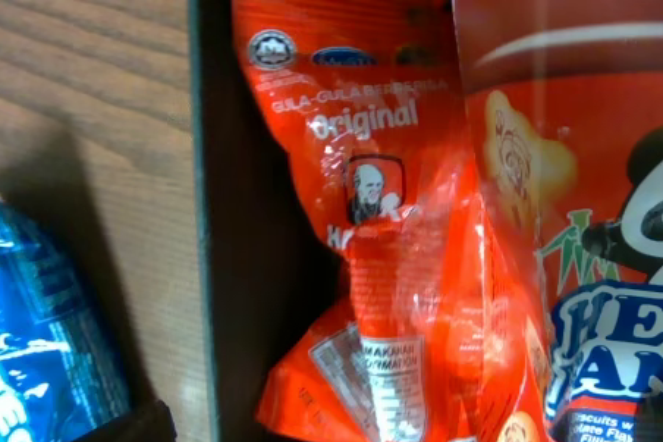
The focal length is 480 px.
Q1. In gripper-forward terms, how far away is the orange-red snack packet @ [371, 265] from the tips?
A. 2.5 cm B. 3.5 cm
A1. B. 3.5 cm

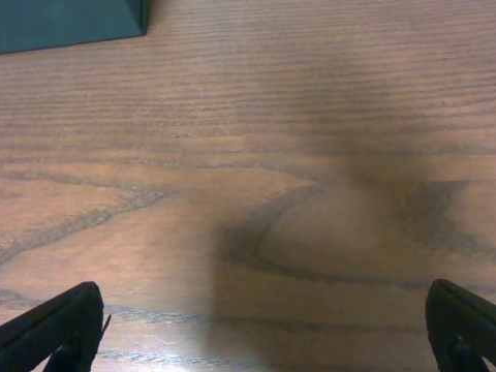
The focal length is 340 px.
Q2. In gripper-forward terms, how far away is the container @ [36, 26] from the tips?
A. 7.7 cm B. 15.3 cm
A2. B. 15.3 cm

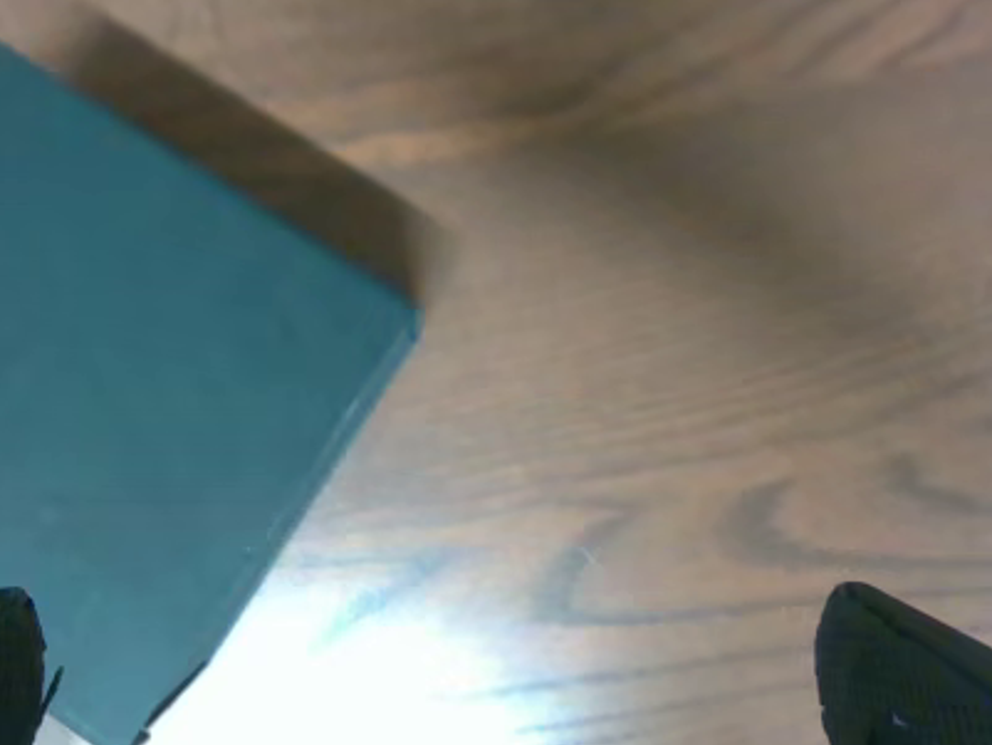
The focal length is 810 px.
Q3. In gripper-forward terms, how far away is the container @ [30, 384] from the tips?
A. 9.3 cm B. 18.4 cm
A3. B. 18.4 cm

